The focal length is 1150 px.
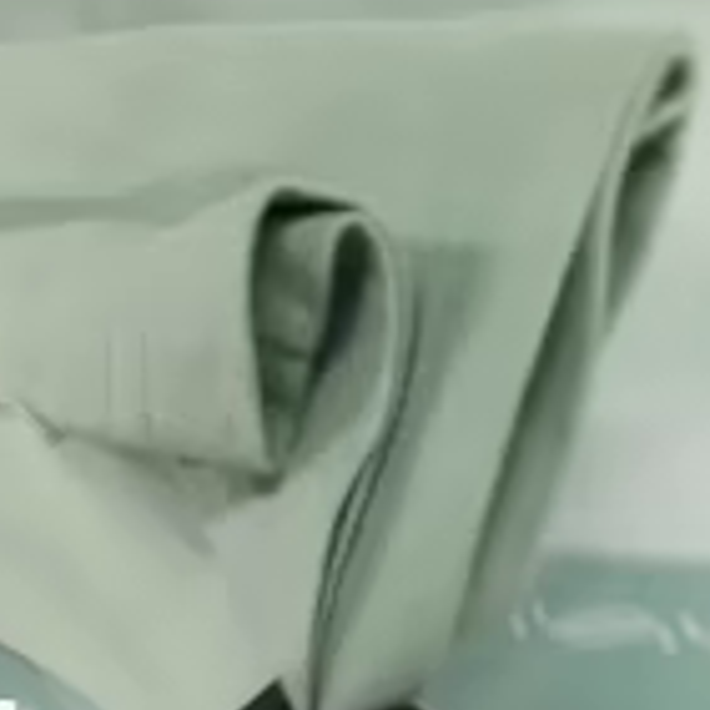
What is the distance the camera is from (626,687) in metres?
0.267

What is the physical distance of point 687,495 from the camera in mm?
257

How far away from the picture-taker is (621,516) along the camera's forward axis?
0.869 feet

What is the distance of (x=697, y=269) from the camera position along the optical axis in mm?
241

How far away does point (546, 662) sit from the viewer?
27.3 centimetres

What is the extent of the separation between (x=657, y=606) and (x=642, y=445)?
1.56 inches

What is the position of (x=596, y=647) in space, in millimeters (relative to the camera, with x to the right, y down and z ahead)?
(57, 69, 269)

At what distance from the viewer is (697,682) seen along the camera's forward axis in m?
0.264

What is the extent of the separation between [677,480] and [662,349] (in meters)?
0.030

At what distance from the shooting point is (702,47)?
229mm

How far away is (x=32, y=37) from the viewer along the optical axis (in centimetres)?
28.8

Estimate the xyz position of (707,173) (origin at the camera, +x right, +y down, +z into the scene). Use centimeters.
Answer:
(6.9, -3.5, 23.4)

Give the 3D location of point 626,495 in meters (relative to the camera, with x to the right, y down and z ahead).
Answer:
(0.062, 0.032, 0.263)

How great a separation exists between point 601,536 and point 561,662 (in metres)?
0.033

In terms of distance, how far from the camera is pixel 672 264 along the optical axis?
0.798 feet
